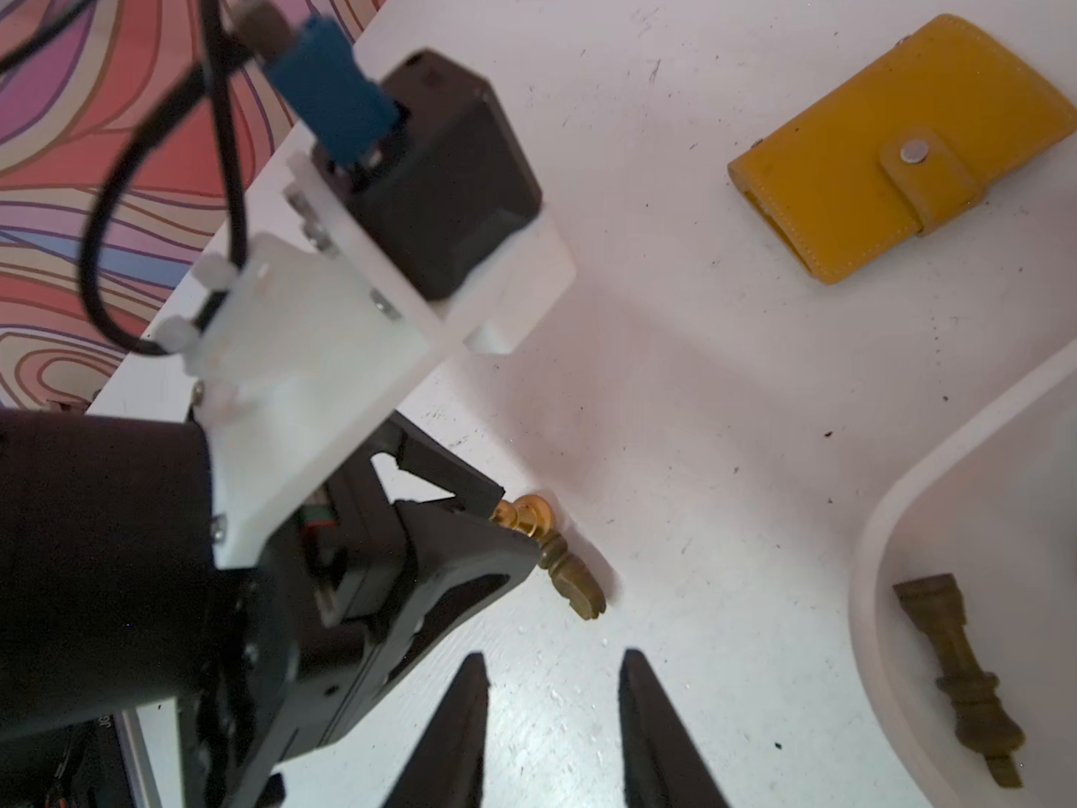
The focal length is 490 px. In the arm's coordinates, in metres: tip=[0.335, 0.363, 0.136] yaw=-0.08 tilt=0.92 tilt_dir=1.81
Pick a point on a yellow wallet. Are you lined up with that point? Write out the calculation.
Yellow wallet: pixel (891, 155)
Spot straight below the gripper: (673, 644)
Offset right in the image ~ 0.111 m
Offset up in the image ~ 0.179 m
Image right, in the arm's axes = (cos(yaw), sin(yaw)) = (cos(-0.08), sin(-0.08)) = (0.997, -0.080)
Image up, in the arm's axes = (-sin(yaw), cos(yaw)) = (0.080, 0.997)
Move = offset right * image right + offset up * image up = 0.111 * (0.997, -0.080) + 0.179 * (0.080, 0.997) = (0.125, 0.170) m
Goal = tip + move = (0.335, 0.363) + (0.125, 0.170) = (0.460, 0.533) m
Distance to move = sqrt(0.125**2 + 0.170**2) = 0.211 m
Lined up (within 0.02 m)? 0.211 >= 0.02, so no
